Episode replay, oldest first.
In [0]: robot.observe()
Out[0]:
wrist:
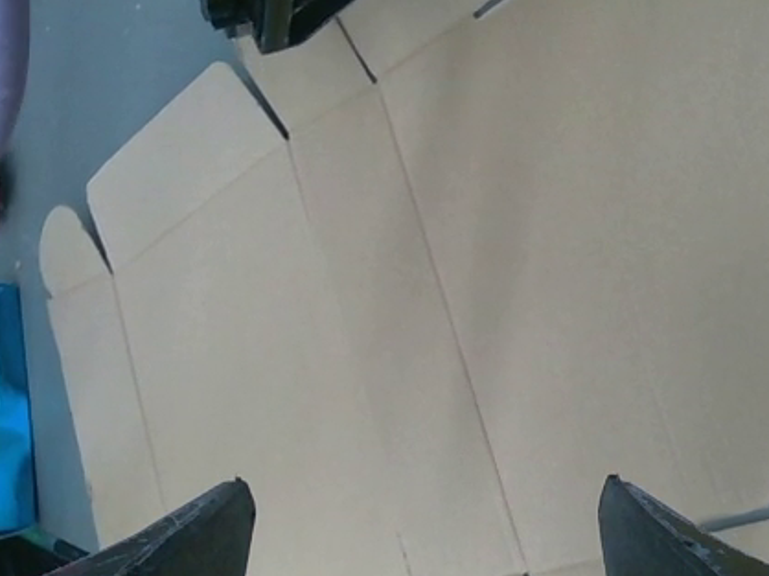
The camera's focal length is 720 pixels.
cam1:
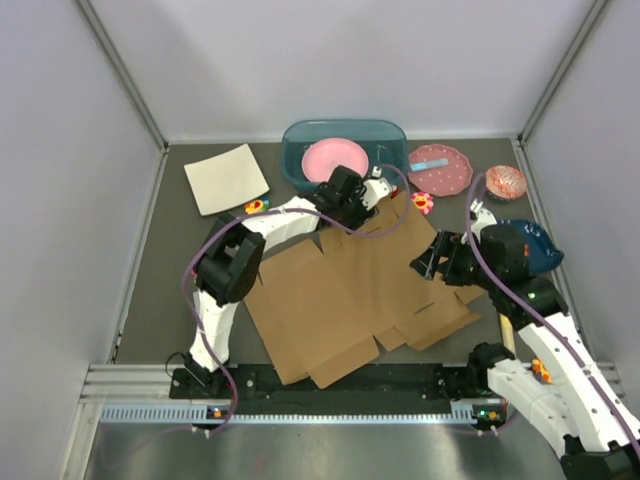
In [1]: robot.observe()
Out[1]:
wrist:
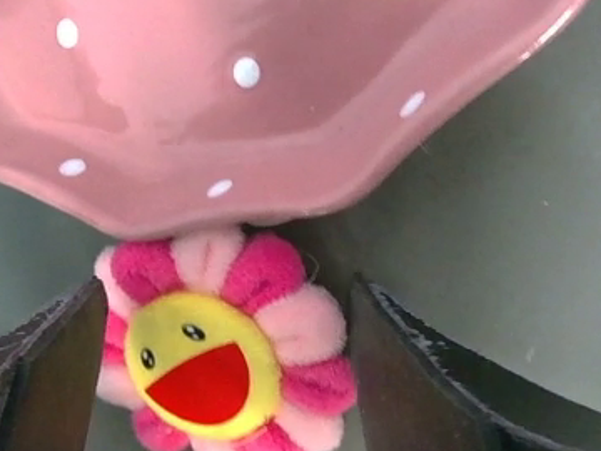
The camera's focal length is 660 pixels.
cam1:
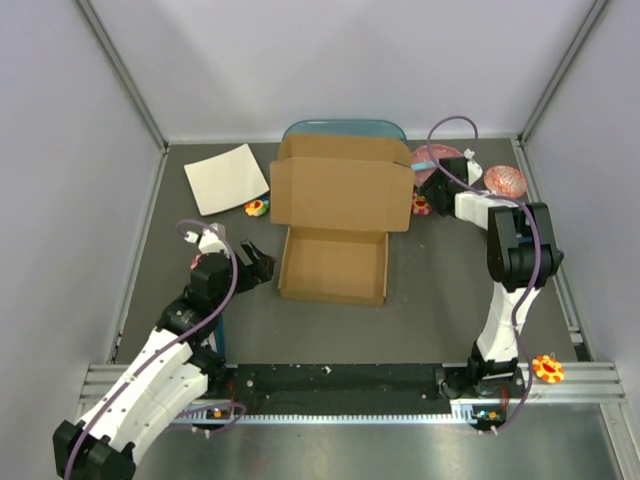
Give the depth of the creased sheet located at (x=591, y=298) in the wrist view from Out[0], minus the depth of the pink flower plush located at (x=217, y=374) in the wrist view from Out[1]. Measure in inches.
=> 6.5in.
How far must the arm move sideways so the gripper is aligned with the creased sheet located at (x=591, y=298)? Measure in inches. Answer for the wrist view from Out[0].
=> Right: 2.7in.
